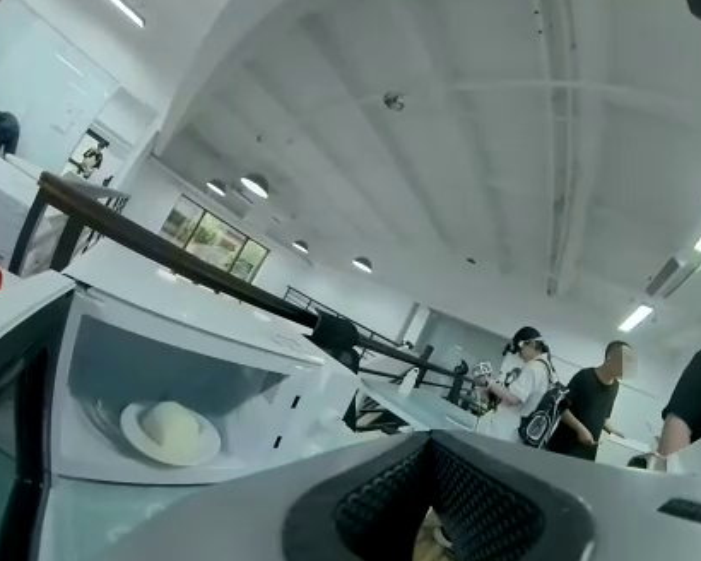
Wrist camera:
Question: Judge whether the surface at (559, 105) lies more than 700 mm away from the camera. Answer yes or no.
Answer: Yes

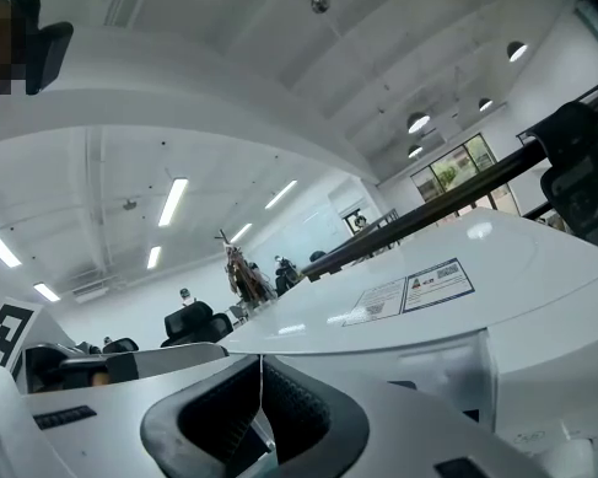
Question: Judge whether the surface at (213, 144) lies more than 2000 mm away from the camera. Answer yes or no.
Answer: Yes

